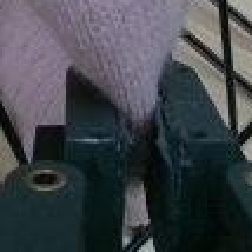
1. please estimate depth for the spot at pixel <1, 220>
0.062 m.
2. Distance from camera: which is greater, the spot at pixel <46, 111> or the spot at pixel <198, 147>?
The spot at pixel <46, 111>.
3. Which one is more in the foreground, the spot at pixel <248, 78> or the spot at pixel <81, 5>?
The spot at pixel <81, 5>.
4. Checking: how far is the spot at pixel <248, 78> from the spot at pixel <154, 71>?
0.187 m.
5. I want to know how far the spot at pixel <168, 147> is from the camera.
0.085 m.
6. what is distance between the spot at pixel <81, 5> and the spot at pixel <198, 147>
0.028 m.
